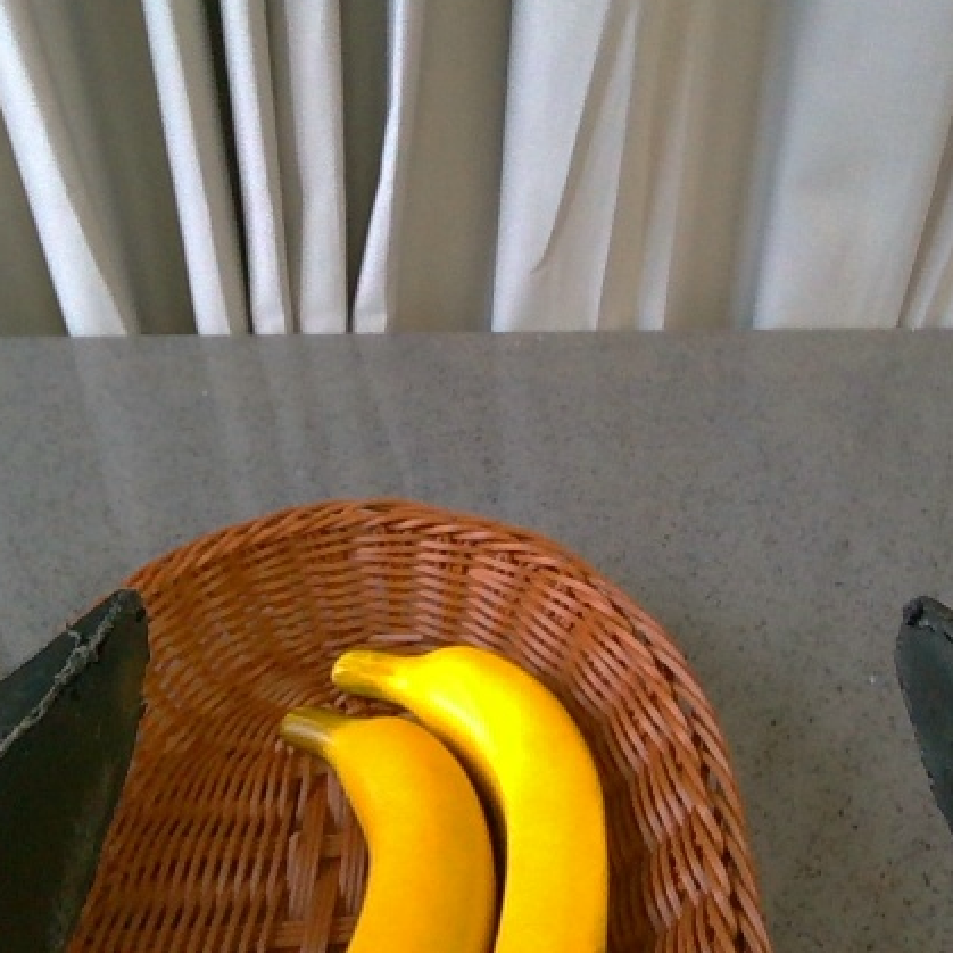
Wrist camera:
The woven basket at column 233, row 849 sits 25.6 cm from the gripper's fingertips.
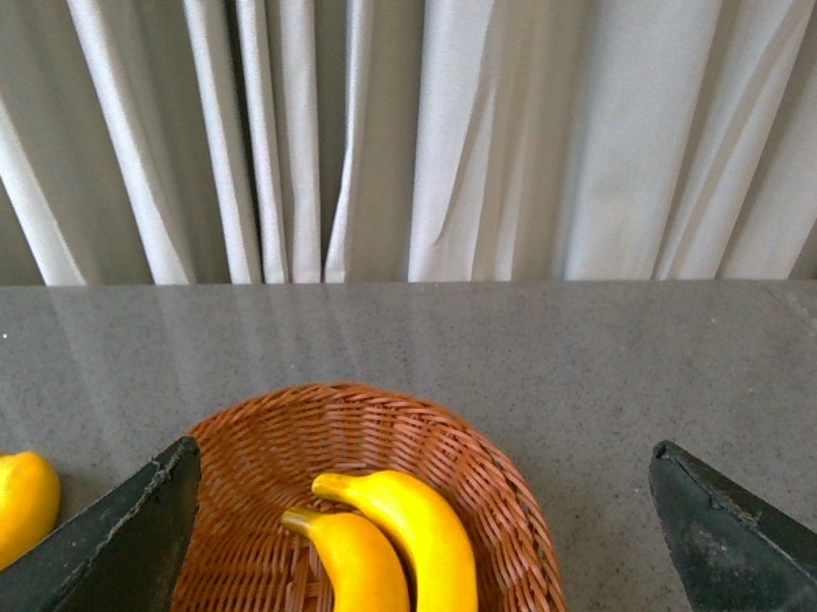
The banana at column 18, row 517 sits 34.2 cm from the gripper's fingertips.
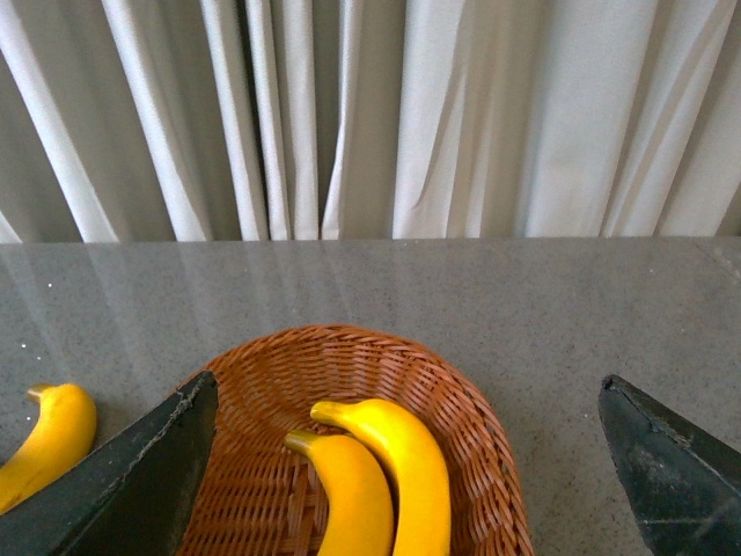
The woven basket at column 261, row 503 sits 25.7 cm from the gripper's fingertips.
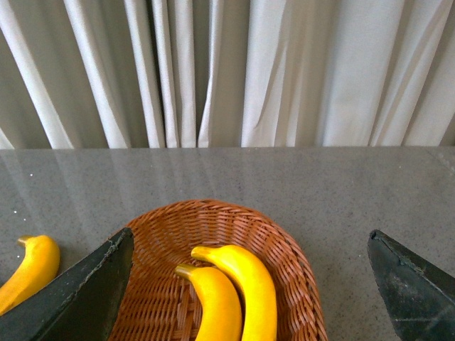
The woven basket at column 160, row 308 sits 25.8 cm from the gripper's fingertips.
